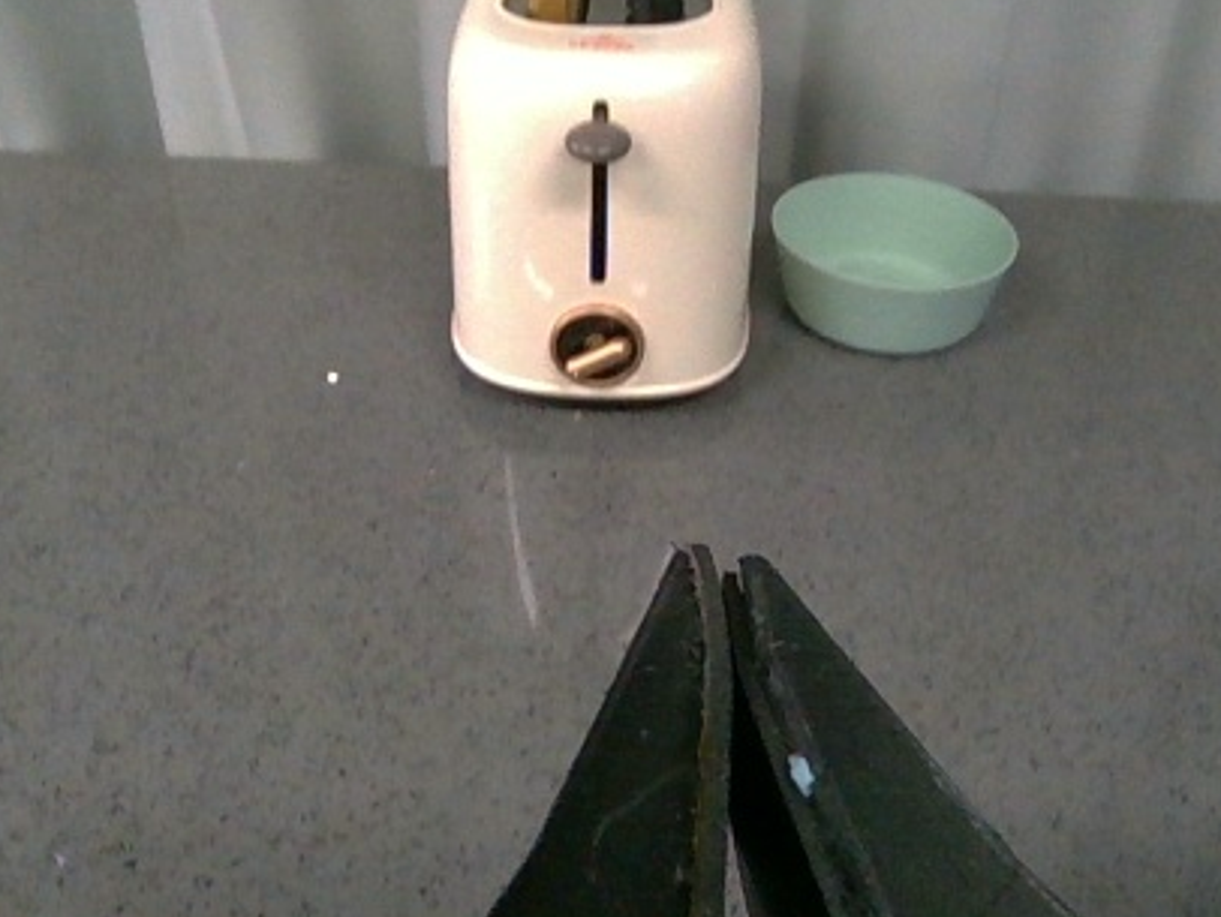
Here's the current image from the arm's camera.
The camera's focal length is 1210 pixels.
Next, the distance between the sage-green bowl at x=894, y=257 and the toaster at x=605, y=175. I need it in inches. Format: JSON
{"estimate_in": 9.8}

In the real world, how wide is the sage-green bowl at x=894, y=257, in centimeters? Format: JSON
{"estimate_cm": 11.5}

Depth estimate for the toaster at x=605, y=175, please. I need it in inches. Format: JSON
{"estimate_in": 18.0}

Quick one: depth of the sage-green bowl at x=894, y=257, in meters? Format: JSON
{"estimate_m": 0.650}

